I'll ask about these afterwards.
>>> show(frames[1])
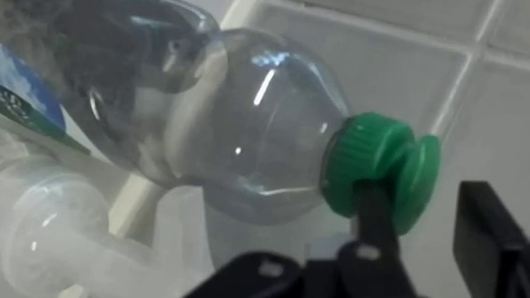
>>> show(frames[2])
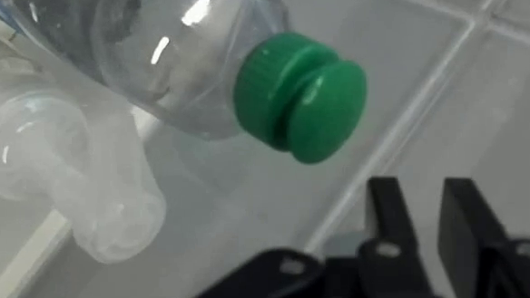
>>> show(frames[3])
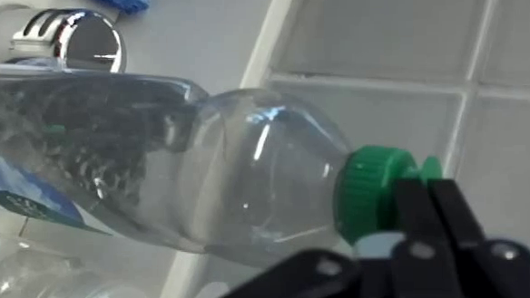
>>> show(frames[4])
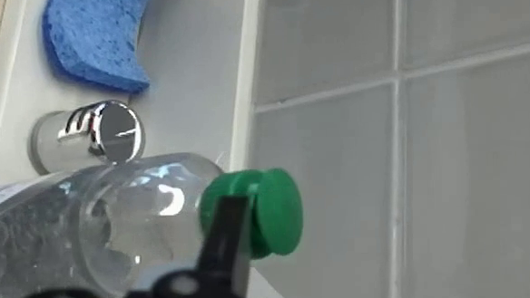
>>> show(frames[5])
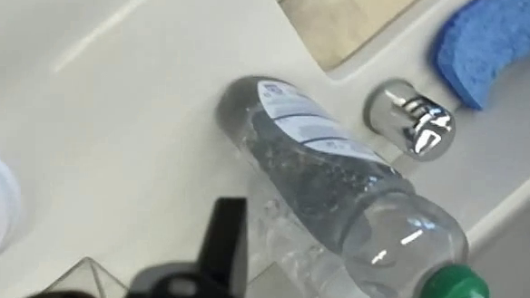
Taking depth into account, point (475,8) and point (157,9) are 23.0 cm apart.
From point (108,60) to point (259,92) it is 9.2 cm.
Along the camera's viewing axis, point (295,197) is 34.8 cm out.
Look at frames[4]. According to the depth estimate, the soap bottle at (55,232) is 23.6 cm from the camera.
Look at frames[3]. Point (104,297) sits 22.0 cm from the camera.
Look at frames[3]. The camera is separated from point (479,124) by 26.0 cm.
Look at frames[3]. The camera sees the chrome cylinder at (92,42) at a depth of 30.0 cm.
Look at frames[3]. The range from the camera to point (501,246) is 12.8 cm.
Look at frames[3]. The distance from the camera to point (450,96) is 27.1 cm.
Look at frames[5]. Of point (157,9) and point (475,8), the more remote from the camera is point (475,8).
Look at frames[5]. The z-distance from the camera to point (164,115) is 42.9 cm.
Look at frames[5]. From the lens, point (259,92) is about 41.3 cm away.
